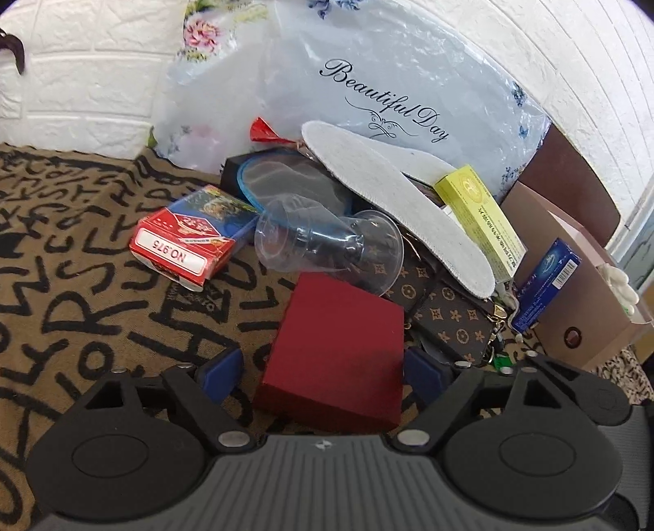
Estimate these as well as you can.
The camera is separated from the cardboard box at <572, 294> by 27 cm.
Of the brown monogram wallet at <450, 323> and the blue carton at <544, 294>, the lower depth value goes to the brown monogram wallet.
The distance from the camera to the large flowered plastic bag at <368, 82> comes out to 27 cm.
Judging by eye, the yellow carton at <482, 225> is 26 cm from the camera.
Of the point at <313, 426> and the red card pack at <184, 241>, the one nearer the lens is the point at <313, 426>.
